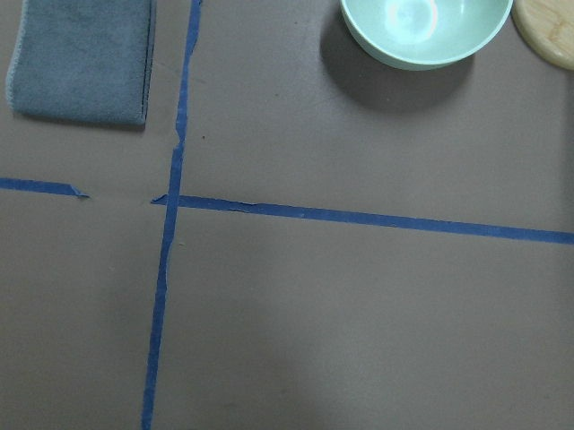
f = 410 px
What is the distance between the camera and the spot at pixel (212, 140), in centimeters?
36.3 cm
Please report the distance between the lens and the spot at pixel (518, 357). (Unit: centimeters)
35.9 cm
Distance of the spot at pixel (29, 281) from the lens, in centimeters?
35.8 cm
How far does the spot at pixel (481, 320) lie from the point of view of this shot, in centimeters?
36.0 cm
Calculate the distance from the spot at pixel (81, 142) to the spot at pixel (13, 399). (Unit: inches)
9.0 in
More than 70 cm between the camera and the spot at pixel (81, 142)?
No
